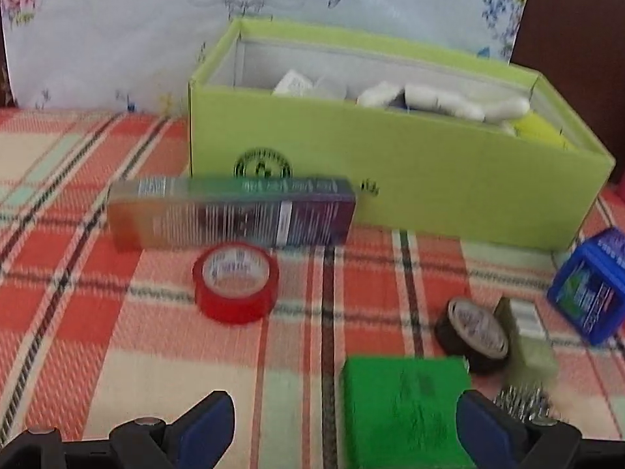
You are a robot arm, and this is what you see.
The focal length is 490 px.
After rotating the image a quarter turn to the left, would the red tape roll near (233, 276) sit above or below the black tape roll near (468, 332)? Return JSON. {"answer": "below"}
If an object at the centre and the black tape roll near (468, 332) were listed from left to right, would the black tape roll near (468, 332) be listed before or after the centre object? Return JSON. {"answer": "after"}
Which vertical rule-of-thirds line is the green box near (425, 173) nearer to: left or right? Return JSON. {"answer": "right"}
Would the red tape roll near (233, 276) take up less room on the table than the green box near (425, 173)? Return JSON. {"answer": "yes"}
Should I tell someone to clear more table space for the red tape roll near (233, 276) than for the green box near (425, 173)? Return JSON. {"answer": "no"}
